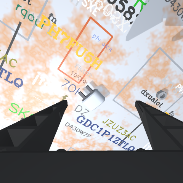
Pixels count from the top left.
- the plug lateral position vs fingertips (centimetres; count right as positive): -2.0
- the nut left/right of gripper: right
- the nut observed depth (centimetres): 26.8
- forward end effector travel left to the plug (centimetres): 10.2
